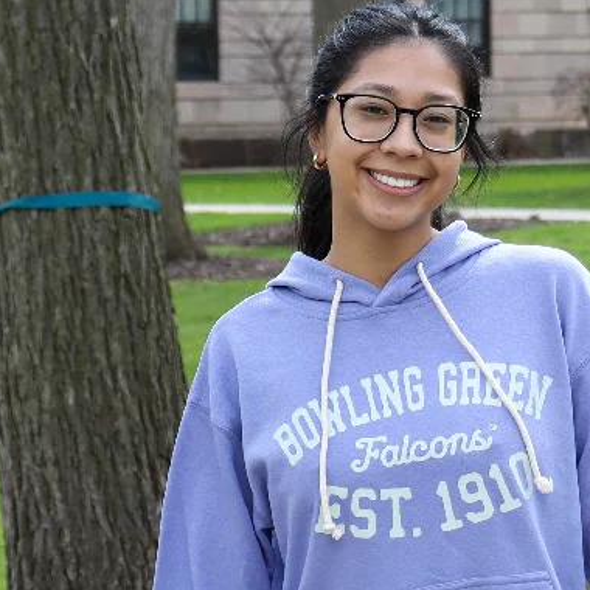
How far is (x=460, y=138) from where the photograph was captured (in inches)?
114

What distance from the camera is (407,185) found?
112 inches

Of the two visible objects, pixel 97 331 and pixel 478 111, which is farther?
pixel 97 331

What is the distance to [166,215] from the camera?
57.2 feet

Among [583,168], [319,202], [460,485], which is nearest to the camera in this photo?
[460,485]

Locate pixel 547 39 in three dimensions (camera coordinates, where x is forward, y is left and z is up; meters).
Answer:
(38.78, -4.82, 4.88)

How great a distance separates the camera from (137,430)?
620cm

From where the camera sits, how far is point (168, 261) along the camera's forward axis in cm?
1744

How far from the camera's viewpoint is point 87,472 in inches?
242

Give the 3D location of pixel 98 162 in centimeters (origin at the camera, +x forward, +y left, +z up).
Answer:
(614, 59, 40)

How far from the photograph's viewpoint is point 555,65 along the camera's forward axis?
1523 inches

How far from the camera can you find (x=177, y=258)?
17708 millimetres

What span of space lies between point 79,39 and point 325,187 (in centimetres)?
315

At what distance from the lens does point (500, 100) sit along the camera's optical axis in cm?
3853

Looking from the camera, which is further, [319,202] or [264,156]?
[264,156]

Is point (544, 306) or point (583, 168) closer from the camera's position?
point (544, 306)

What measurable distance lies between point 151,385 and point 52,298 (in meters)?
0.40

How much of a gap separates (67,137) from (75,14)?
36 cm

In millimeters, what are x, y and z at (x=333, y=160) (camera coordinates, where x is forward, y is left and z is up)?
(2876, -54, 189)

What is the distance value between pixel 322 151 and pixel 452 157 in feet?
0.83

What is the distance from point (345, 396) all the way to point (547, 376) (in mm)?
276

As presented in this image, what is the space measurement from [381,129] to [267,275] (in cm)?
1401

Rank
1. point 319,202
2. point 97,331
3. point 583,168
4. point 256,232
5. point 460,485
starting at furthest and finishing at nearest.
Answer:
1. point 583,168
2. point 256,232
3. point 97,331
4. point 319,202
5. point 460,485
